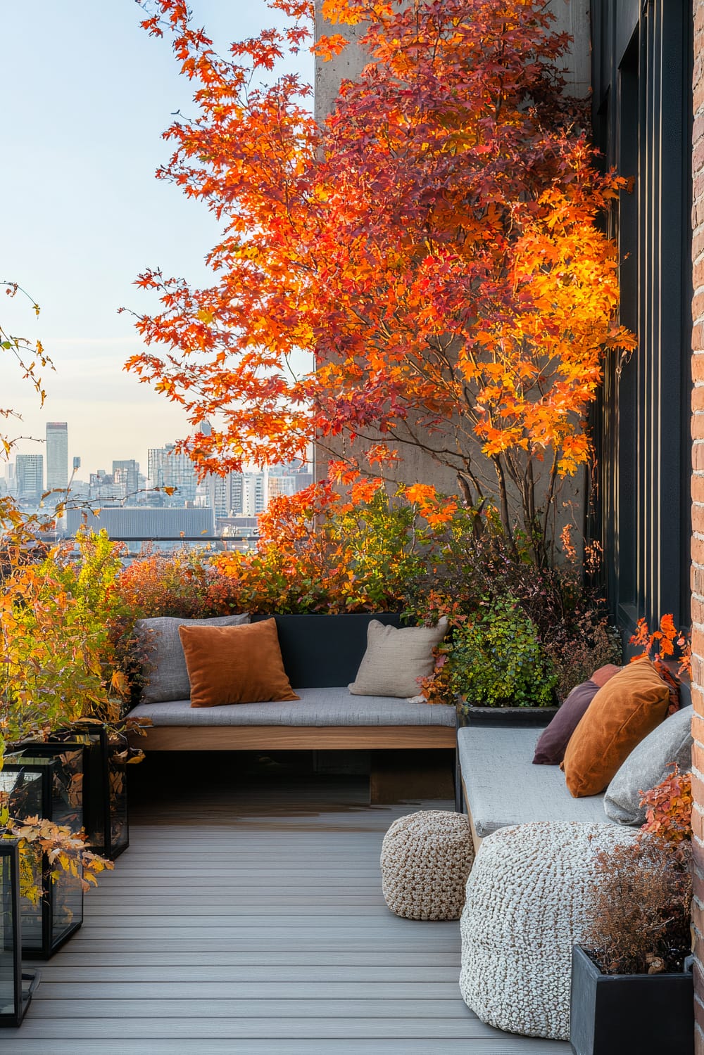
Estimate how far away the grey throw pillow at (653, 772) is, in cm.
253.7
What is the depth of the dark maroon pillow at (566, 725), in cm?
337.9
